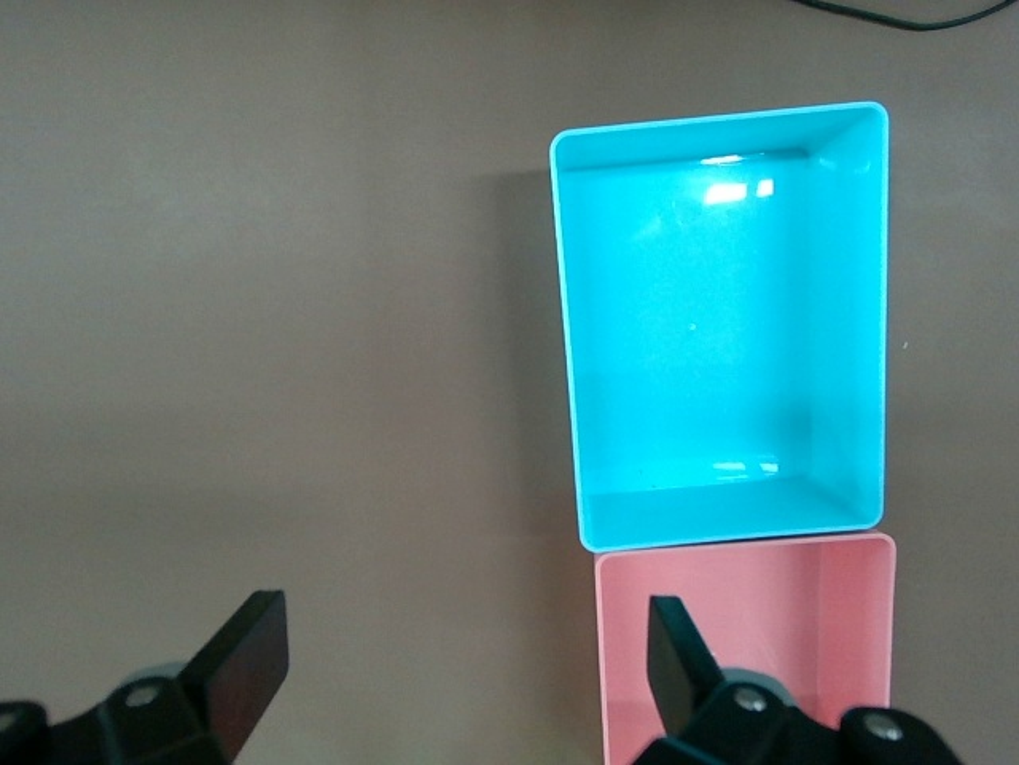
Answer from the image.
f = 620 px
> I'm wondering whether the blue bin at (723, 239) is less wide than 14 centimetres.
no
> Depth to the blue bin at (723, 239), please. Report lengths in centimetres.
about 54.8 centimetres
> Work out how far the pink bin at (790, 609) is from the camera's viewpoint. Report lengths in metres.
about 0.603 metres
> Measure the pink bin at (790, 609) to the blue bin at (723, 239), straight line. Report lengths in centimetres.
about 36.5 centimetres
